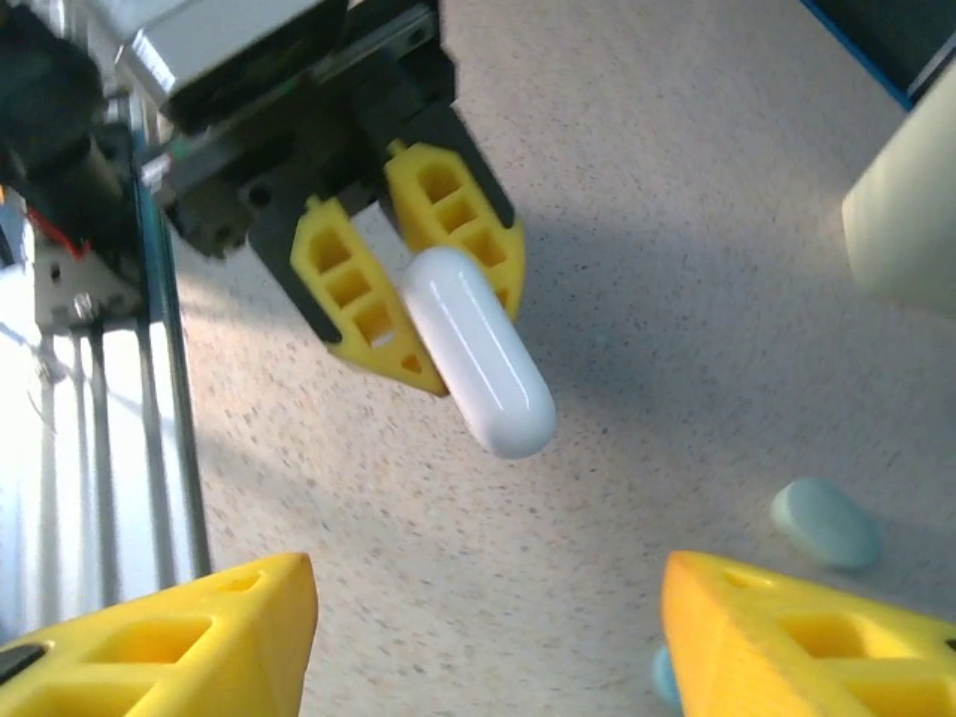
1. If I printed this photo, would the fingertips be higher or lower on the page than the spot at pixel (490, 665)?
Higher
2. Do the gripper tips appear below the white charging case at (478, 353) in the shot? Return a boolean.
True
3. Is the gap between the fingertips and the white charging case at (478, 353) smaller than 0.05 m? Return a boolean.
False
